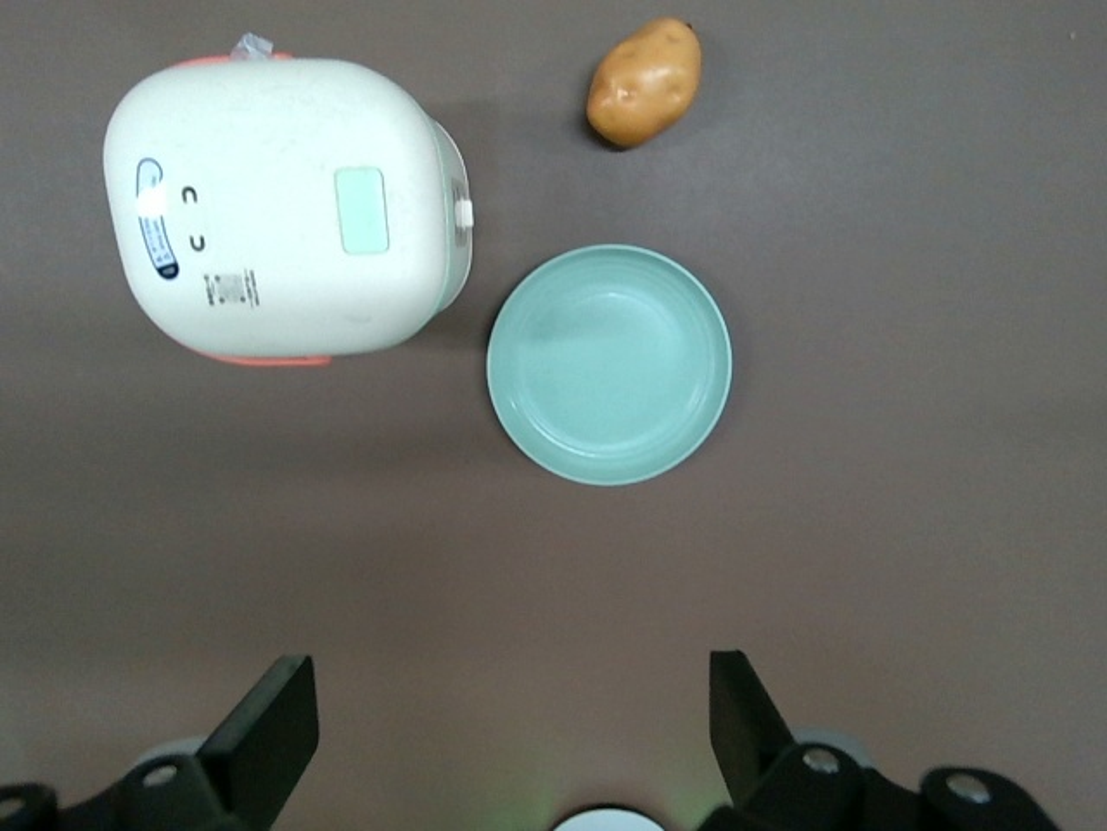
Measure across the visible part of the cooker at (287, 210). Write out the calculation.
Actual size ≈ 16.5 cm
Edges: (287, 59), (287, 362)
Apparent size = 362 - 59 = 303 px
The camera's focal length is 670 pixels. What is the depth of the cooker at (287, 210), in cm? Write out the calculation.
Depth = focal length * actual size / apparent size = 670 * 16.5 / 303 = 36.5 cm
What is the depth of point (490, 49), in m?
0.503
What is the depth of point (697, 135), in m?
0.515
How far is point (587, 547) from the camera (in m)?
0.606
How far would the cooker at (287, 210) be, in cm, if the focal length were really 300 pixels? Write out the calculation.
Depth = focal length * actual size / apparent size = 300 * 16.5 / 303 = 16.3 cm
